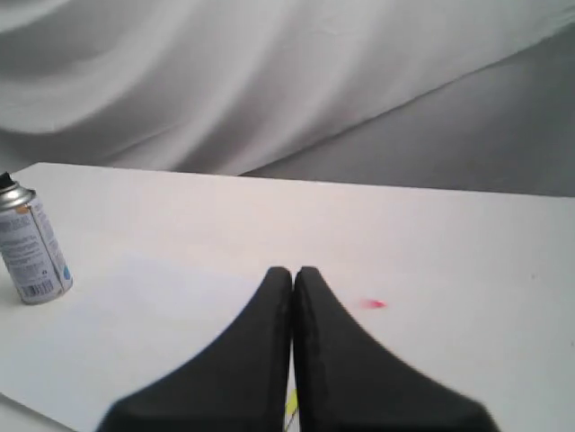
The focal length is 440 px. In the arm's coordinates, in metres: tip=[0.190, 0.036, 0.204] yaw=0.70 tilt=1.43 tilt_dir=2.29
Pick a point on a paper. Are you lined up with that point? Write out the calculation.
Paper: pixel (136, 334)
Going straight down, the gripper lands: below the picture
Error right in the picture: about -0.198 m
Error up in the picture: about 0.268 m
Picture right, in the arm's axes = (cos(yaw), sin(yaw)) = (cos(0.70), sin(0.70)) = (0.765, 0.644)
Picture up, in the arm's axes = (-sin(yaw), cos(yaw)) = (-0.644, 0.765)
Move = error right * picture right + error up * picture up = -0.198 * (0.765, 0.644) + 0.268 * (-0.644, 0.765) = (-0.324, 0.078) m
Target = tip + move = (0.190, 0.036) + (-0.324, 0.078) = (-0.134, 0.114) m
Length of the move = sqrt((-0.324)^2 + 0.078^2) = 0.333 m
Lined up (within 0.02 m)? 0.333 >= 0.02, so no
